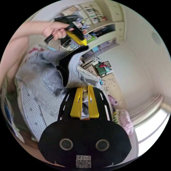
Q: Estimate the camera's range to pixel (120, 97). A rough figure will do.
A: about 240 centimetres
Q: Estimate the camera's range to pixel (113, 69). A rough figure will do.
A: about 260 centimetres
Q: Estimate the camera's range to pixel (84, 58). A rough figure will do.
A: about 339 centimetres
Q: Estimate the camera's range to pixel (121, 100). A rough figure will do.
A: about 237 centimetres
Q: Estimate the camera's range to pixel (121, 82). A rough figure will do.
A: about 244 centimetres
